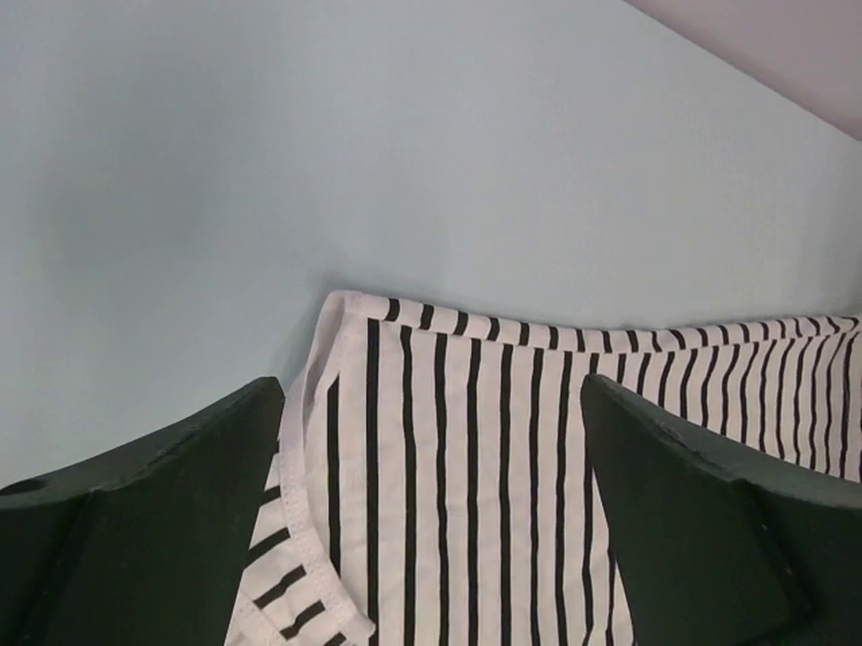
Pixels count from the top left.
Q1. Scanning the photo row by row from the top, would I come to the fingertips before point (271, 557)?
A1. yes

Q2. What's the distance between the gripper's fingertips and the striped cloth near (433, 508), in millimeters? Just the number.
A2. 137

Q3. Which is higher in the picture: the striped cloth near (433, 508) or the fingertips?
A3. the fingertips

